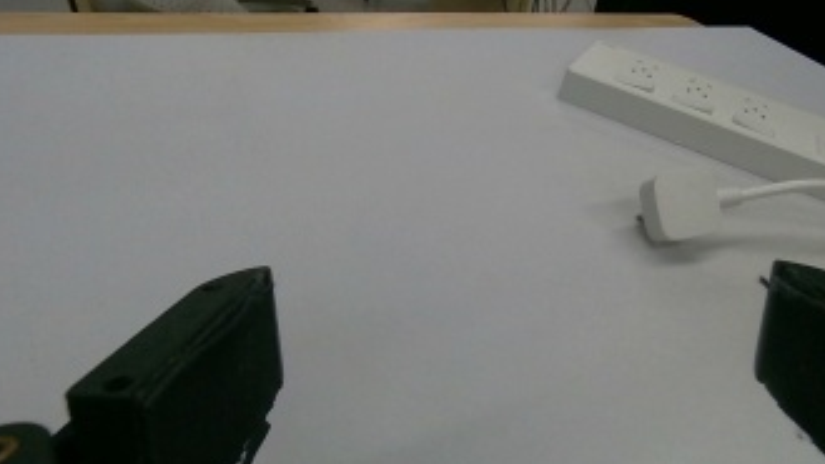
In pixel coordinates with the origin at the top-left and y increasing downward, which has the larger y value: the power strip or the plug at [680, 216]?
The plug.
Does a band rising from the image's bottom edge touch the power strip before it touches the plug?
No.
The power strip should sit in the middle of the final image. Trimming is not allowed, only adding canvas: which side, right or left?
Right.
